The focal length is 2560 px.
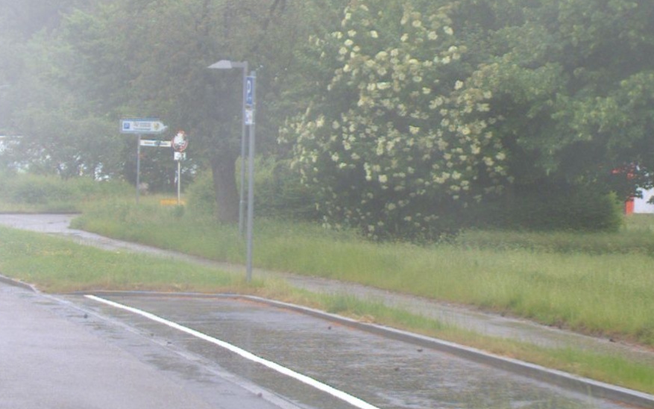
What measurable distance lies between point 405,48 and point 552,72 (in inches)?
137

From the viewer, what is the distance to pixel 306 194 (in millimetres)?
62400

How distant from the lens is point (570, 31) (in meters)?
51.5

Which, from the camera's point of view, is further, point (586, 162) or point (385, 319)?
point (586, 162)

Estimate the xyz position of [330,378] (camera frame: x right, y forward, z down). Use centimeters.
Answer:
(3, 2170, 147)

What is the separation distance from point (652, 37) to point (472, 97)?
3.67 m

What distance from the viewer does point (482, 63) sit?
5108 centimetres

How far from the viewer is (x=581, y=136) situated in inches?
1951

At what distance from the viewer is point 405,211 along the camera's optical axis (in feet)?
169

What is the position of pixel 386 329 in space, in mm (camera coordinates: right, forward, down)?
(671, 28673, 1394)

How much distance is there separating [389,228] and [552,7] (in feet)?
18.2

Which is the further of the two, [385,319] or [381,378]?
[385,319]

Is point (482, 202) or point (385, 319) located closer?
point (385, 319)

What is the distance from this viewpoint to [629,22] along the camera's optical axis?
50015 millimetres

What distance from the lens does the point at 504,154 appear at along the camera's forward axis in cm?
5018

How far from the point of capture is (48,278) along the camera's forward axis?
1605 inches

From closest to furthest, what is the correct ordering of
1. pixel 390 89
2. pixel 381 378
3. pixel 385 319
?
1. pixel 381 378
2. pixel 385 319
3. pixel 390 89

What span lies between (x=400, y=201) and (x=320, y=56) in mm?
7815

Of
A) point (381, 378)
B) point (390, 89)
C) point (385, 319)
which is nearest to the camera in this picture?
point (381, 378)

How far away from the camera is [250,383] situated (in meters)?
20.9

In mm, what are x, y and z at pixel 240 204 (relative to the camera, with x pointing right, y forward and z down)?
(-2156, 63520, 14)

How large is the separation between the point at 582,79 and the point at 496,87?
70.9 inches

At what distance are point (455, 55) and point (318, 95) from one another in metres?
2.87
